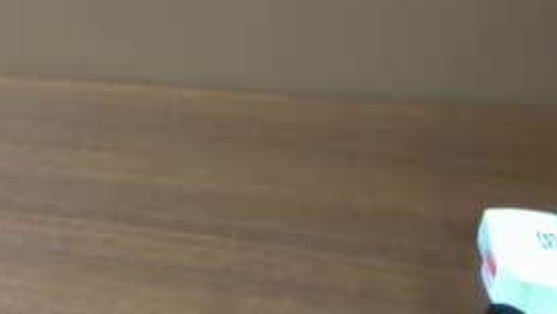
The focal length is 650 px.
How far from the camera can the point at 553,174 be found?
0.532 m

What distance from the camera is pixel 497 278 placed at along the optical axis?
1.160ft

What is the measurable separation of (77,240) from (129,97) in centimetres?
22.1

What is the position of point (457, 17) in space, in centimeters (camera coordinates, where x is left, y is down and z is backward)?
(-15.4, -12.4, -60.1)

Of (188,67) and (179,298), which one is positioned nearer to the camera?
(179,298)

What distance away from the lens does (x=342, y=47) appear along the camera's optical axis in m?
0.617

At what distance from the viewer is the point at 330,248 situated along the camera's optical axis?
0.431 m

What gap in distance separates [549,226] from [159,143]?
0.292 meters

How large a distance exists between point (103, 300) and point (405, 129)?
1.025ft

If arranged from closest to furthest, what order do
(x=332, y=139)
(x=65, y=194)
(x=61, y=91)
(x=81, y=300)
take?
(x=81, y=300) → (x=65, y=194) → (x=332, y=139) → (x=61, y=91)

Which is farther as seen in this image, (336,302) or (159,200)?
(159,200)

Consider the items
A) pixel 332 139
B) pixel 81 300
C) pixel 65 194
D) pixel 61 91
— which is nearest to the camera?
pixel 81 300

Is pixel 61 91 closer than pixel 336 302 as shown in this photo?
No

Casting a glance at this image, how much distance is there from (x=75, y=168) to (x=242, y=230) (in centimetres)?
14.7

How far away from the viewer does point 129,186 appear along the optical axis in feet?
1.552

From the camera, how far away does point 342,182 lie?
501mm

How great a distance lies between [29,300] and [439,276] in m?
0.240

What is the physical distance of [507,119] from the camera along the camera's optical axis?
612 millimetres

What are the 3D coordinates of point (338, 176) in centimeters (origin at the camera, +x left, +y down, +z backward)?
(-4.3, 1.3, -50.9)

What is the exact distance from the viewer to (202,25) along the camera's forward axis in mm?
609

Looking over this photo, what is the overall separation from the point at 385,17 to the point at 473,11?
0.074 metres

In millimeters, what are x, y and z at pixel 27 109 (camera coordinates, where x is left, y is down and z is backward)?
(231, -42, -571)

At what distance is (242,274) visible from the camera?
400 mm
